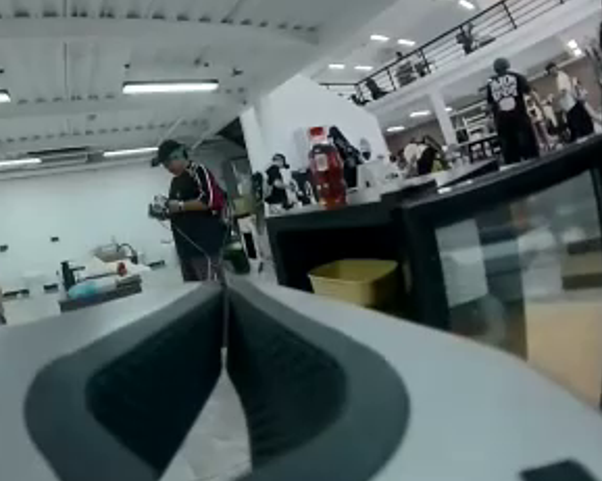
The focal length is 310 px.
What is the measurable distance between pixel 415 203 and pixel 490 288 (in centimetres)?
16.8

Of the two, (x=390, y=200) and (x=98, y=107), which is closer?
(x=390, y=200)

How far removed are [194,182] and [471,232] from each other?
207.7cm

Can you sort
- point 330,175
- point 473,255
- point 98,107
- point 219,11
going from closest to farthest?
point 473,255 < point 330,175 < point 219,11 < point 98,107

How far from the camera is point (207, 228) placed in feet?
7.359

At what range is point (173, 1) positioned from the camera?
1.894 meters

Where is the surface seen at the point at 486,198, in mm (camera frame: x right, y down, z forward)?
(235, -39, 392)

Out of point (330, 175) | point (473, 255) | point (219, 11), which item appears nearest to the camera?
point (473, 255)

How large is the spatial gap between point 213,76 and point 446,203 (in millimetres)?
4079

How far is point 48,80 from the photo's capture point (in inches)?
93.53

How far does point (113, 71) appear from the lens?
270.8 centimetres

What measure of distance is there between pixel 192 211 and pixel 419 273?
2.027m

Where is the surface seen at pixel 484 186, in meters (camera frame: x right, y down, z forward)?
(0.231, -0.054, 0.386)

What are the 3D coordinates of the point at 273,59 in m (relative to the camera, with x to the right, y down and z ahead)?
(-0.282, -2.360, 3.691)

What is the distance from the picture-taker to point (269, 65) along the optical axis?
3.817 m

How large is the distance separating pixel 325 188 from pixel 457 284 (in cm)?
30.6

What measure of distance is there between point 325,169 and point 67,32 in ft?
8.208

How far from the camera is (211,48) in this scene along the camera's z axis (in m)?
2.921

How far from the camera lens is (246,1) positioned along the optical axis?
2225 mm

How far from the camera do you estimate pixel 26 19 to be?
4.500 feet

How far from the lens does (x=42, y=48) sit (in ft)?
6.041

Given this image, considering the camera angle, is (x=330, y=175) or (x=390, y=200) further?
(x=330, y=175)

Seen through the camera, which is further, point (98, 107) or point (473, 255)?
point (98, 107)
